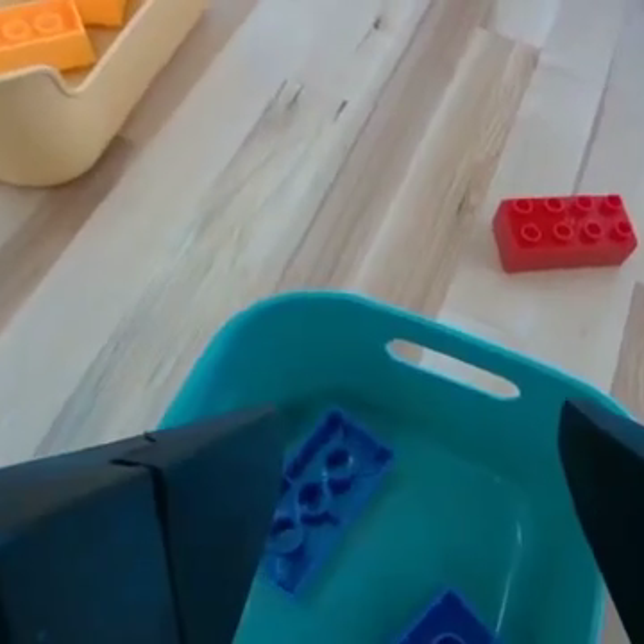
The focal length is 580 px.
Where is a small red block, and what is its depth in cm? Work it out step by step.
Position in the image: (553, 231)
Edges: (494, 237), (632, 227)
Apparent span = √((632 - 494)² + (237 - 227)²) = 138 px
Actual span ≈ 6.7 cm
Distance = focal length · actual span / apparent span = 580 · 6.7 / 138 = 28.2 cm
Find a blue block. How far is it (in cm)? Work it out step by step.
Position in the image: (338, 464)
Edges: (263, 567), (366, 430)
Apparent span = √((366 - 263)² + (567 - 430)²) = 171 px
Actual span ≈ 6.2 cm
Distance = focal length · actual span / apparent span = 580 · 6.2 / 171 = 21.0 cm
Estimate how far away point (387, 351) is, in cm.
19.4
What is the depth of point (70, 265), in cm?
26.0
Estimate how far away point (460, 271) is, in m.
0.284
